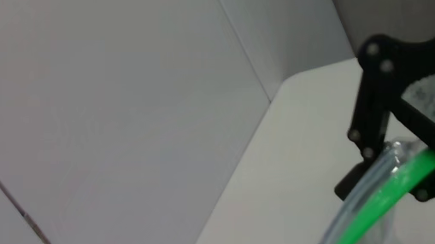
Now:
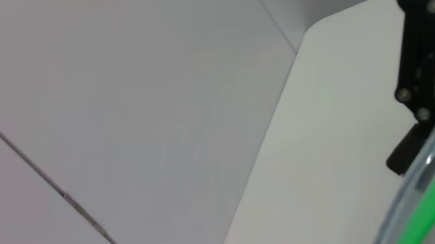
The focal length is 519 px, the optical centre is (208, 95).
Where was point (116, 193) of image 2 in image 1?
[76, 218]
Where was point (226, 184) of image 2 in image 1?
[185, 222]
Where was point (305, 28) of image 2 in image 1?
[282, 79]
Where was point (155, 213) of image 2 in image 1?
[112, 243]
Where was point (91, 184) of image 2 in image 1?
[52, 207]
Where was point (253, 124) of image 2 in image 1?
[220, 166]
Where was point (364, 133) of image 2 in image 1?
[324, 188]
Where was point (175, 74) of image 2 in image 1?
[150, 108]
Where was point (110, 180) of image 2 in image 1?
[72, 205]
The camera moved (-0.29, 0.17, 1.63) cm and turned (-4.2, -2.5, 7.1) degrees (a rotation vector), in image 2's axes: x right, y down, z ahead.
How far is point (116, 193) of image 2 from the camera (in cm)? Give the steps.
In image 1: (76, 218)
Lens distortion: small
With the camera's turn undone = (76, 218) rotated by (4.2, 2.5, -7.1) degrees = (115, 191)
Shift in y = 191 − 193 = -2 px, too small to triangulate
Depth ≈ 42.0 cm
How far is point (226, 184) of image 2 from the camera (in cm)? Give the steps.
In image 1: (185, 222)
Lens distortion: small
With the camera's turn undone = (185, 222) rotated by (4.2, 2.5, -7.1) degrees = (221, 183)
Shift in x = 221 − 226 = -5 px, too small to triangulate
Depth ≈ 52.7 cm
